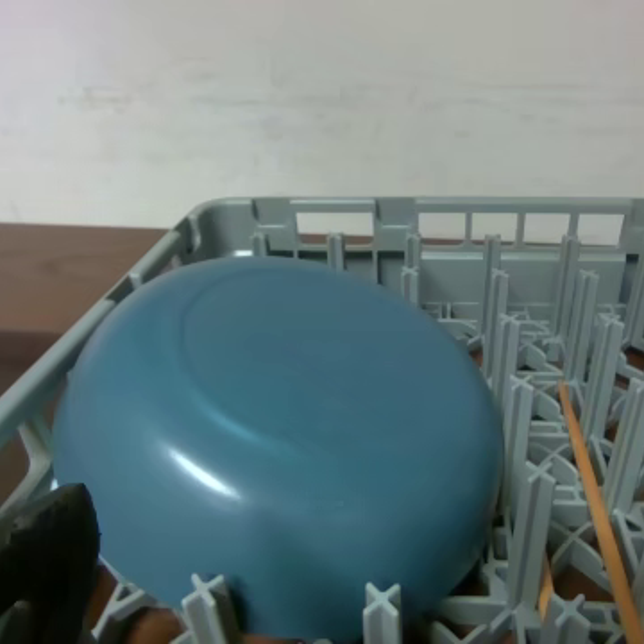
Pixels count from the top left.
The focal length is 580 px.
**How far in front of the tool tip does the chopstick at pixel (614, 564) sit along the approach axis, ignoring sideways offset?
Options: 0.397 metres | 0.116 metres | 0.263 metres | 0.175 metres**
0.116 metres

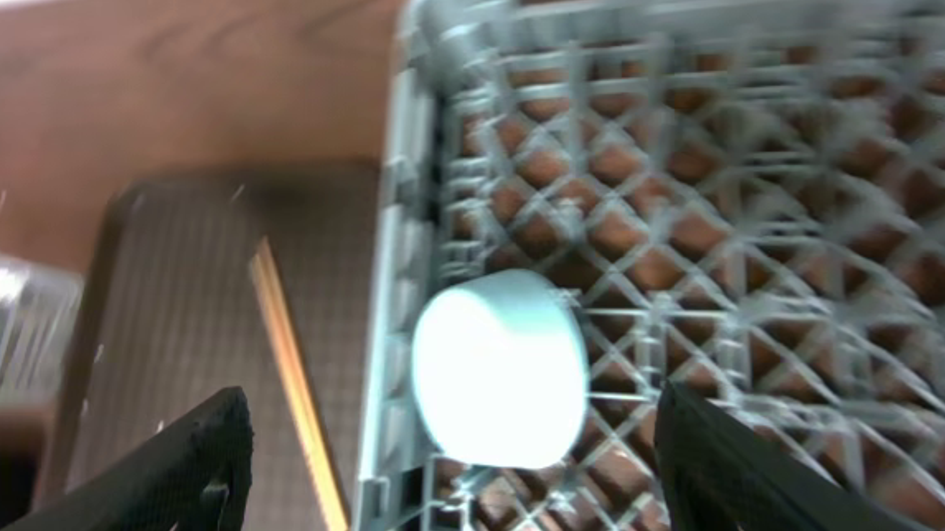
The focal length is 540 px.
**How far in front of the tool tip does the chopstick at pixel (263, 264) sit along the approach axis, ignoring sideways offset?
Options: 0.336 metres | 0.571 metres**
0.336 metres

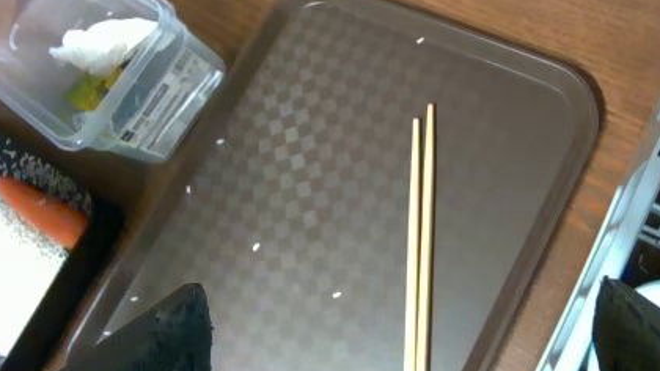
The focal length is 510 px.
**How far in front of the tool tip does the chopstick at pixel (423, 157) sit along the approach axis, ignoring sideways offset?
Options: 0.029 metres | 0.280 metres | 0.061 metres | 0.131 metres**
0.280 metres

